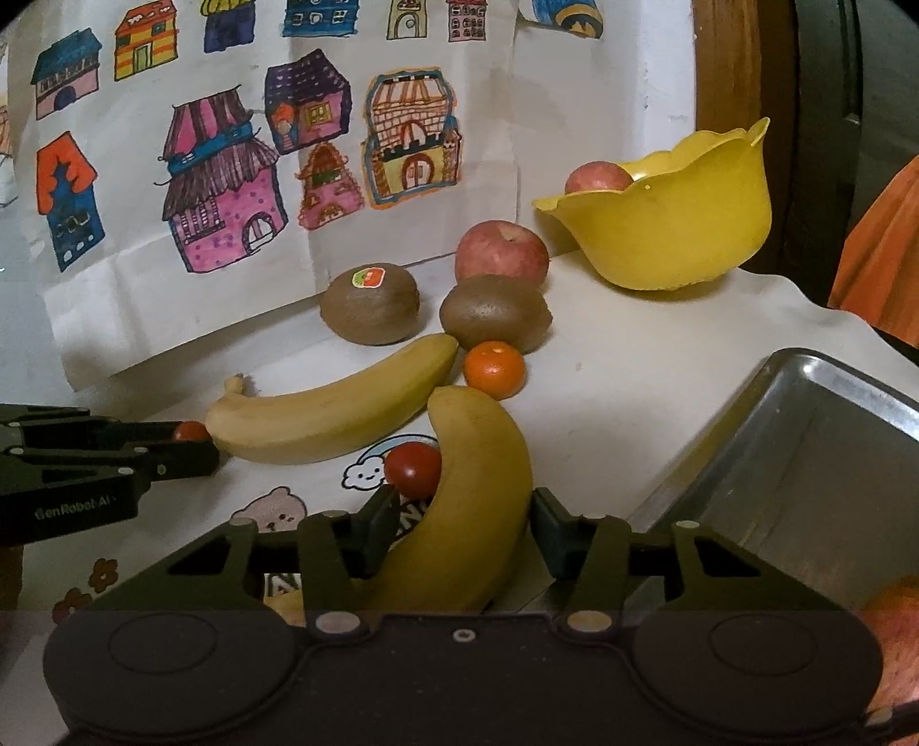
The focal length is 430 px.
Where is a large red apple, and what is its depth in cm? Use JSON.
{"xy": [493, 247], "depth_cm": 29.0}
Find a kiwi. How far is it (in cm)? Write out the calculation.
Position in the image: (371, 304)
Endpoints: (369, 264), (369, 345)
Size in pixels = 345 - 264 = 81 px
Physical size ≈ 5.4 cm
Distance from the camera = focal length × physical size / size in pixels = 430 × 5.4 / 81 = 28.7 cm
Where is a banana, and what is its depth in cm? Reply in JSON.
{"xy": [330, 420], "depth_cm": 19.1}
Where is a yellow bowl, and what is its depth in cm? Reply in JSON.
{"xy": [694, 216], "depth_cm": 23.3}
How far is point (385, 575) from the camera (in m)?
0.111
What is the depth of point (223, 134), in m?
0.191
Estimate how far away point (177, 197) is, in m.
0.193
